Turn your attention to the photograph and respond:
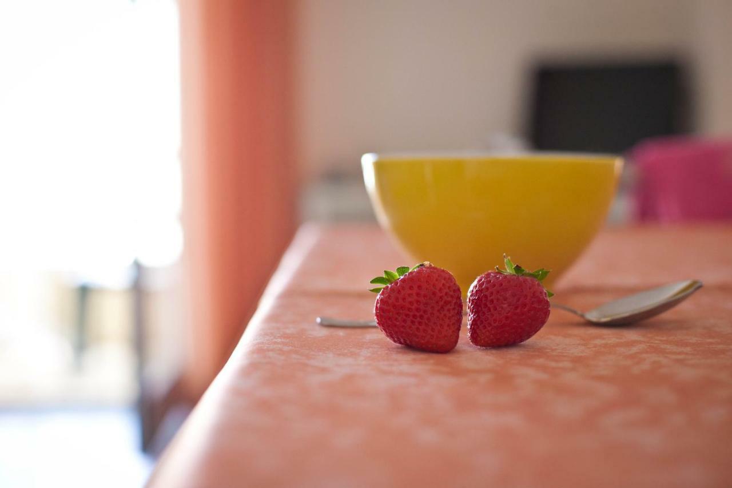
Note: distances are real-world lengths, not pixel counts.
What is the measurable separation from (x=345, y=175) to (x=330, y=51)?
100 cm

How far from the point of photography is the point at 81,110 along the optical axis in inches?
105

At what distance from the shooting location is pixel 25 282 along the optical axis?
305 cm

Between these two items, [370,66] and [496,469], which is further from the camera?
[370,66]

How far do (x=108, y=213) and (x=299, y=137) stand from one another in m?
2.74

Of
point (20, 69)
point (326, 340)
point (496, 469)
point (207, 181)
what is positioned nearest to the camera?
point (496, 469)

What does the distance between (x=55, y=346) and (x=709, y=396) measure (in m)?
3.30

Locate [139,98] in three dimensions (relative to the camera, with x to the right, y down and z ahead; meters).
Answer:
(-0.87, -0.56, 2.61)

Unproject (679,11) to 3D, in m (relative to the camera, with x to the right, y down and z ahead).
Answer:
(2.37, -1.76, 5.16)

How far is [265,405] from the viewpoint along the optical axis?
0.90 feet

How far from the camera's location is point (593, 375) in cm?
32

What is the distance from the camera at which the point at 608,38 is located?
5.25 m

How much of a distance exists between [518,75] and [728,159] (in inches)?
129

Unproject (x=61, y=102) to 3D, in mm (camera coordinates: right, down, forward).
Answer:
(-1169, -542, 2621)

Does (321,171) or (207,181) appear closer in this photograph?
(207,181)

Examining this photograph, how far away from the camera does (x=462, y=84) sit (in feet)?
17.7

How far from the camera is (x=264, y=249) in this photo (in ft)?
13.7

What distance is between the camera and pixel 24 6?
2.42 meters

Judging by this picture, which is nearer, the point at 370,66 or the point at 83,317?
the point at 83,317

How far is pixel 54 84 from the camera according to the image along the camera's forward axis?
2.58m

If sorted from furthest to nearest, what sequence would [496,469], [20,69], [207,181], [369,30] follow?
[369,30] > [207,181] > [20,69] > [496,469]

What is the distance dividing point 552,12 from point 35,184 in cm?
405

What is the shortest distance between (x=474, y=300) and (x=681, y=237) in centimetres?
84
